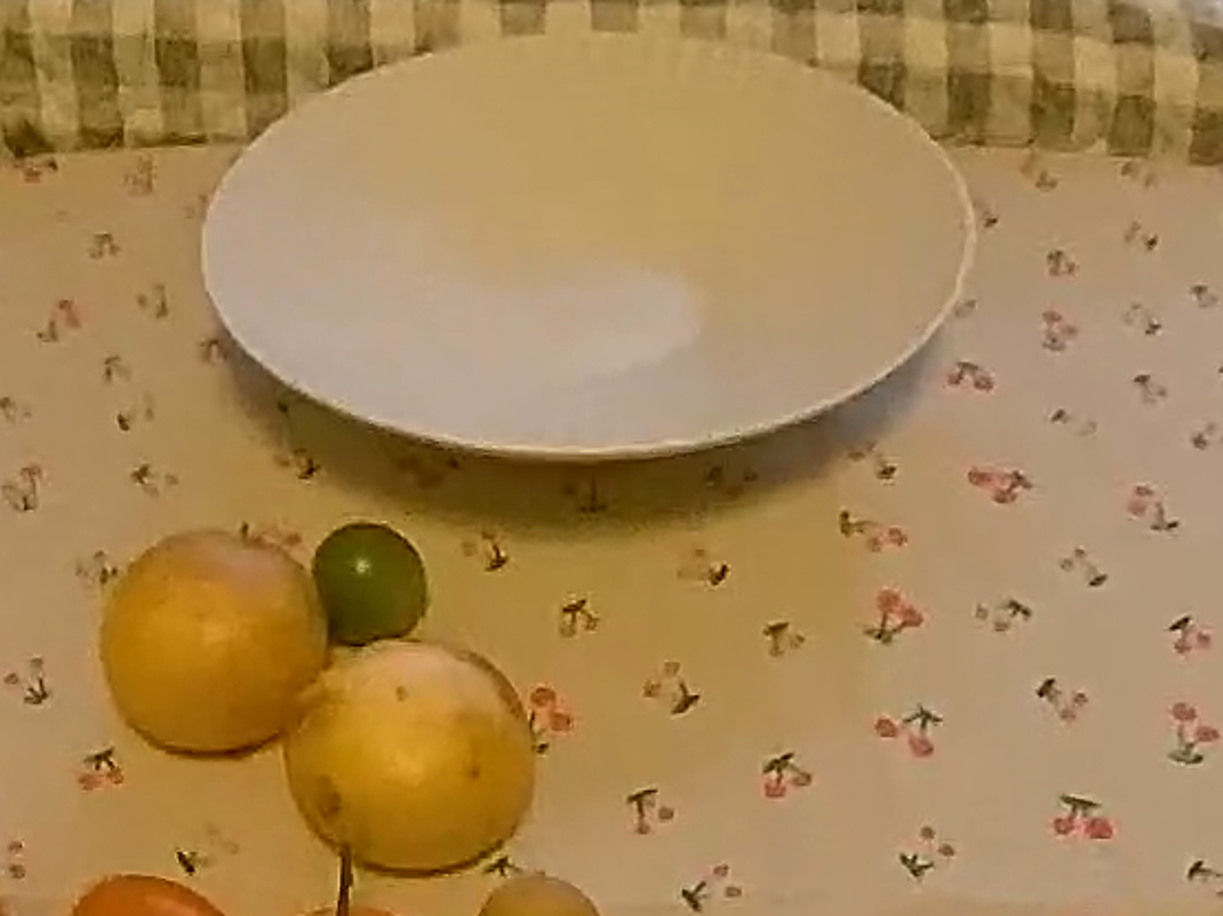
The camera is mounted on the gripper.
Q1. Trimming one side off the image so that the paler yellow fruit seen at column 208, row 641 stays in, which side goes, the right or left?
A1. Right.

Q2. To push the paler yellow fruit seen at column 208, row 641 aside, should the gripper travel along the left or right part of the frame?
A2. Left.

